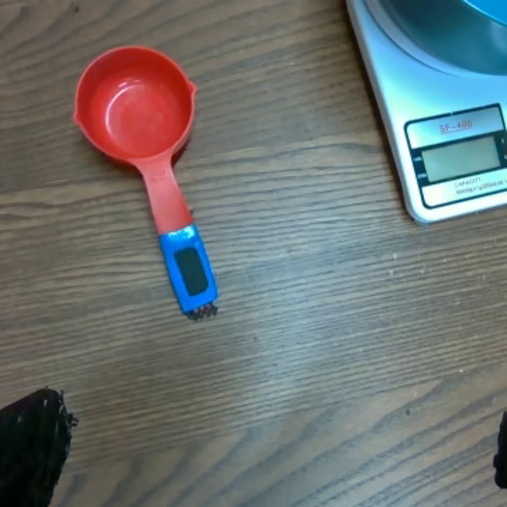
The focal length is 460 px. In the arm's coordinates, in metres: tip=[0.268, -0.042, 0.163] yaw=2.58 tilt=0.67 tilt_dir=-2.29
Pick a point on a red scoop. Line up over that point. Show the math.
Red scoop: at (135, 86)
Going straight down, the gripper lands at: (251, 373)
Gap right in the image ≈ -0.075 m
Gap up in the image ≈ 0.167 m
Image right, in the arm's axes = (cos(yaw), sin(yaw)) = (cos(2.58), sin(2.58)) = (-0.846, 0.533)
Image up, in the arm's axes = (-sin(yaw), cos(yaw)) = (-0.533, -0.846)
Move = gap right · image right + gap up · image up = -0.075 · (-0.846, 0.533) + 0.167 · (-0.533, -0.846) = (-0.026, -0.181) m
Target = tip + move = (0.268, -0.042) + (-0.026, -0.181) = (0.242, -0.223) m
Length of the move = √((-0.026)² + (-0.181)²) = 0.183 m
Lined up already (within 0.02 m)? 0.183 ≥ 0.02, so no
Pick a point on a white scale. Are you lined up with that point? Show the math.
White scale: at (504, 140)
Going straight down, the gripper lands at: (251, 373)
Gap right in the image ≈ 0.155 m
Gap up in the image ≈ 0.146 m
Image right, in the arm's axes = (cos(yaw), sin(yaw)) = (cos(2.58), sin(2.58)) = (-0.846, 0.533)
Image up, in the arm's axes = (-sin(yaw), cos(yaw)) = (-0.533, -0.846)
Move = gap right · image right + gap up · image up = 0.155 · (-0.846, 0.533) + 0.146 · (-0.533, -0.846) = (-0.209, -0.041) m
Target = tip + move = (0.268, -0.042) + (-0.209, -0.041) = (0.059, -0.083) m
Length of the move = √((-0.209)² + (-0.041)²) = 0.213 m
Lined up (within 0.02 m)? 0.213 ≥ 0.02, so no
